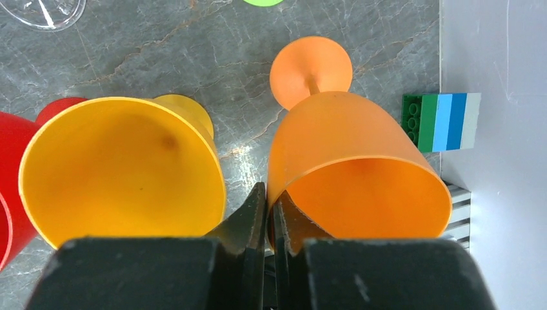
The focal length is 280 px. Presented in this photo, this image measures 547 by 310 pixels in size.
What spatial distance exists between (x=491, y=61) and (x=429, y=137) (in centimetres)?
11.4

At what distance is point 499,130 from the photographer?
319 millimetres

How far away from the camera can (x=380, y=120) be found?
12.8 centimetres

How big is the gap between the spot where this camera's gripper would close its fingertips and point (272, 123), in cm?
15.5

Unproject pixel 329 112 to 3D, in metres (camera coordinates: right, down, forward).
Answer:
(0.028, -0.021, 0.135)

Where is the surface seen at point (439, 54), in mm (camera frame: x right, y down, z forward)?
(194, -117, 320)

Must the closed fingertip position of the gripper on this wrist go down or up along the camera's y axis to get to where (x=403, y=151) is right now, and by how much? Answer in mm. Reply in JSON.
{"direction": "up", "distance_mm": 19}

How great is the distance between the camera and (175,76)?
0.869ft

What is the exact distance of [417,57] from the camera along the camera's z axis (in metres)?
0.315

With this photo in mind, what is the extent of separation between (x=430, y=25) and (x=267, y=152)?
23.1cm

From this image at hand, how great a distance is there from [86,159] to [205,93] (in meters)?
0.149

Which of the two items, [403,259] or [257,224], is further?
[257,224]

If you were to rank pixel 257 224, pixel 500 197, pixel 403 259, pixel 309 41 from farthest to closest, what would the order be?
1. pixel 500 197
2. pixel 309 41
3. pixel 257 224
4. pixel 403 259

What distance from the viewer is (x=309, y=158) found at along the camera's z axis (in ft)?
0.366

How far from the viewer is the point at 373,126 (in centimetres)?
12.1

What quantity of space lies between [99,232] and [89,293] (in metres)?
0.133

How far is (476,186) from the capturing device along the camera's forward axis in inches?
14.53

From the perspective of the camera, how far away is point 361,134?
116mm

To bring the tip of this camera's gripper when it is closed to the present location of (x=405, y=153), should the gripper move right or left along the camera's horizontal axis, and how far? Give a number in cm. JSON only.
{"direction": "right", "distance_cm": 5.4}

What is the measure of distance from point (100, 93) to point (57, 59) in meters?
0.043

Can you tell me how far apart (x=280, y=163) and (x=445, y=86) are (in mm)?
336

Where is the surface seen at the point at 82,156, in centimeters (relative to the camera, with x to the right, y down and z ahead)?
(-9.5, 0.0, 13.9)

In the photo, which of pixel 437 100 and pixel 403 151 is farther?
pixel 437 100

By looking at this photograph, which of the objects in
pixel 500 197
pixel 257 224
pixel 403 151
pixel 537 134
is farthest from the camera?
pixel 500 197

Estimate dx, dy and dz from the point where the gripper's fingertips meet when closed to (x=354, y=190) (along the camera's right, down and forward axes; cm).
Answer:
(5.2, 0.4, 2.3)

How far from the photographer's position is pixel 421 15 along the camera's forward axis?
0.304 metres
